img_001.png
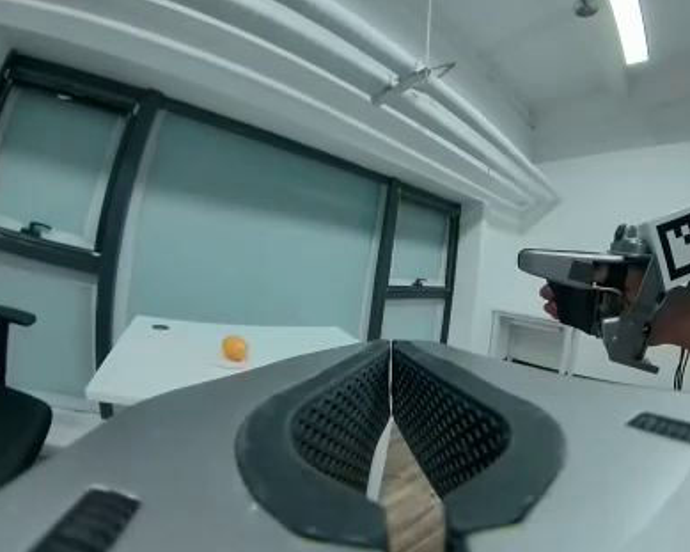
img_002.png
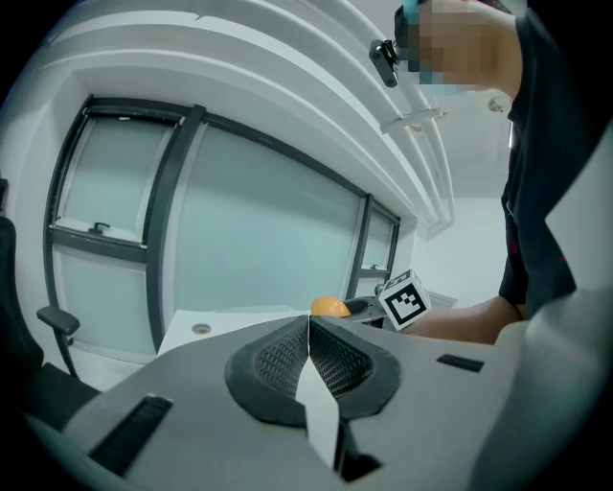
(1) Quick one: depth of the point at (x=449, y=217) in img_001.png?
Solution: around 2.56 m
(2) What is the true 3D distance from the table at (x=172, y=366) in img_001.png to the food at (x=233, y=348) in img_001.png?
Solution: around 0.19 m
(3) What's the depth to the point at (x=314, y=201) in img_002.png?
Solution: around 1.23 m
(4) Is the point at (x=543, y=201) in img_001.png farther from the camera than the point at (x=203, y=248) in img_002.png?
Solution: yes
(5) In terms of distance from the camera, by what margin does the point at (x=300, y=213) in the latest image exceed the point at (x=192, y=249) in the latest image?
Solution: around 0.41 m
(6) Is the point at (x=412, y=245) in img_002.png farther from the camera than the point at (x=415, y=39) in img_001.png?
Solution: yes
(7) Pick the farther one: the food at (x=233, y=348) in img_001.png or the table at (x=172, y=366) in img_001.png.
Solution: the food
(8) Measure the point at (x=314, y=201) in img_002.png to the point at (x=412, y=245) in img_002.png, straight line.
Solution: around 1.70 m
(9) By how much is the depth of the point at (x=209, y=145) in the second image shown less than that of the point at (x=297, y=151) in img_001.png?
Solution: 0.90 m
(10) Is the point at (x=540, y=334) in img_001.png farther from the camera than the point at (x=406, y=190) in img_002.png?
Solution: yes
